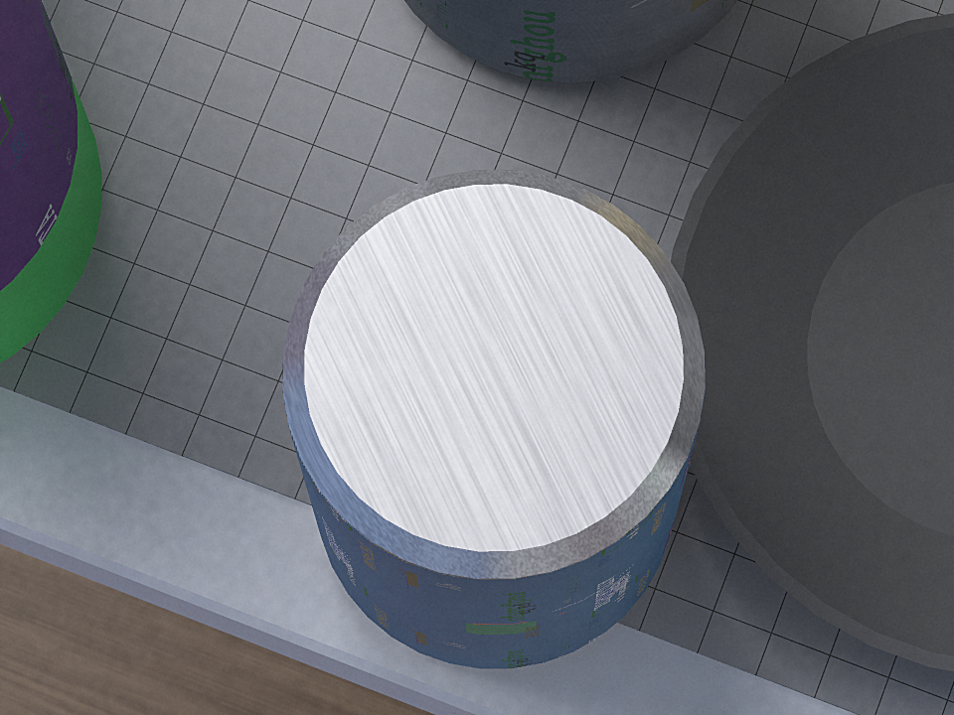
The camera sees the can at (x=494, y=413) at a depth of 545 mm.
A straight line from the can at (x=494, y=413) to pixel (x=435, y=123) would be 143 mm long.
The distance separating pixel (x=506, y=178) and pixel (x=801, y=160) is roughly 117 mm.
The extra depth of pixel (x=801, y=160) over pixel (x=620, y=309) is 106 mm.
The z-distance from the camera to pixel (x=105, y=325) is 664 mm.
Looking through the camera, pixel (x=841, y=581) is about 631 mm away.
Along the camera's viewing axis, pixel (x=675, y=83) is 676 mm out.
